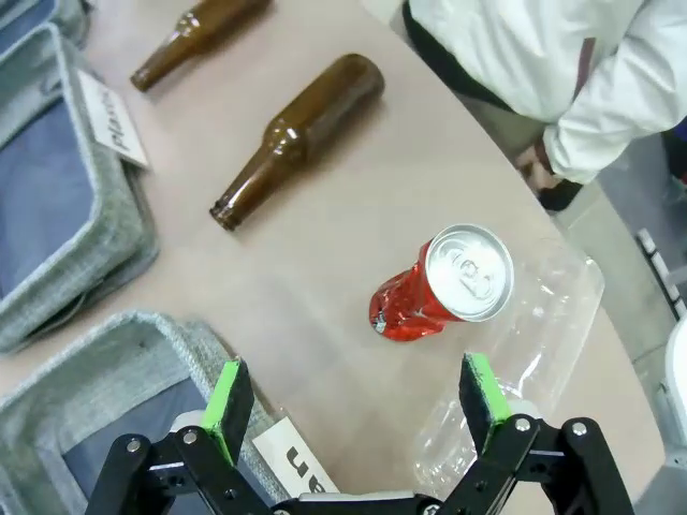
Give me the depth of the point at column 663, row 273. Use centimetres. Somewhere near 117.3 cm.
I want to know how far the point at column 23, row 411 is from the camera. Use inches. I'd estimate 8.4 in.
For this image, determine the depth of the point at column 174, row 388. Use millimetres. The depth is 275 mm.
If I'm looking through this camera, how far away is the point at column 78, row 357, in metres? Depth: 0.212 m.
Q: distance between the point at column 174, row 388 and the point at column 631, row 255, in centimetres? Just about 157.6 cm.
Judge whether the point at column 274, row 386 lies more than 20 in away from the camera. no
